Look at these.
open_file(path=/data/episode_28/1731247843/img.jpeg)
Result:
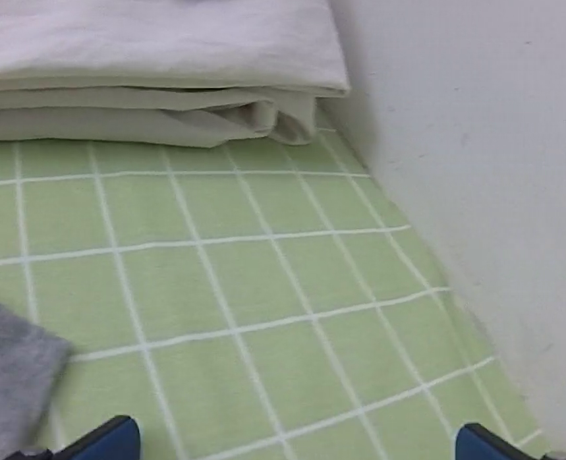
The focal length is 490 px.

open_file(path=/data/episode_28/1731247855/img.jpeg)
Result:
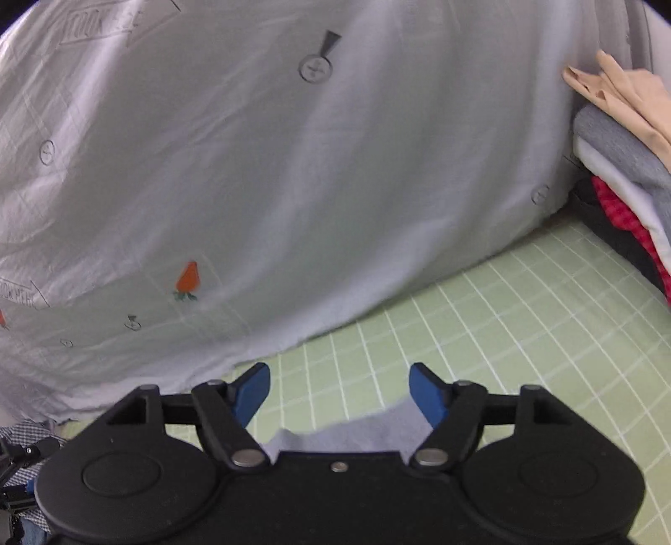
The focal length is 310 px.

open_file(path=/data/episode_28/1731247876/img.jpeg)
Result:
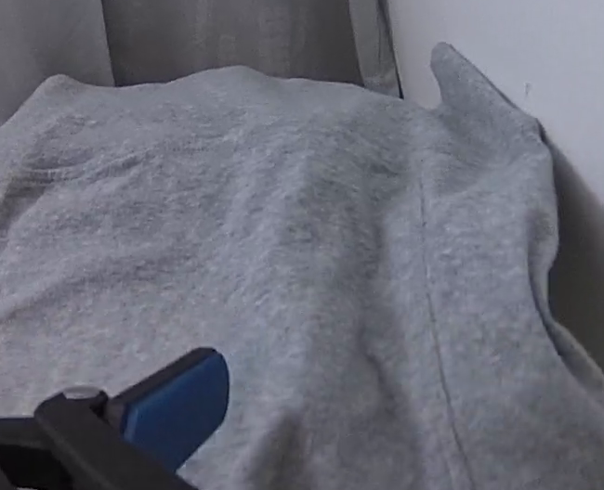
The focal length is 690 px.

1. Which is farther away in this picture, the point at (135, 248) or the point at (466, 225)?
the point at (135, 248)
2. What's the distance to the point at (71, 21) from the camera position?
around 14.4 inches
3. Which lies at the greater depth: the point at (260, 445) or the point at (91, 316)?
the point at (91, 316)
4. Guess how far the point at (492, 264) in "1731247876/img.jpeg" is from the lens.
around 8.4 inches
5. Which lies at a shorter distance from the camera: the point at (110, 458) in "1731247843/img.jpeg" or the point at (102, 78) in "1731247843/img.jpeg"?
the point at (110, 458) in "1731247843/img.jpeg"
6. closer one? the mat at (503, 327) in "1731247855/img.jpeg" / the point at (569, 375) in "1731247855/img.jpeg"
the point at (569, 375) in "1731247855/img.jpeg"
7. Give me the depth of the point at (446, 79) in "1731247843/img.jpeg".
around 10.2 inches
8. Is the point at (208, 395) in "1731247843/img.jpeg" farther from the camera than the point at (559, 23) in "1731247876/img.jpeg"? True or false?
false
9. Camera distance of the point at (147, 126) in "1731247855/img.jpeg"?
around 8.6 inches
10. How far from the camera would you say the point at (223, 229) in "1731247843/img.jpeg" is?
around 9.1 inches
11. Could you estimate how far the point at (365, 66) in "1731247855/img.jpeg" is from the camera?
around 8.7 inches
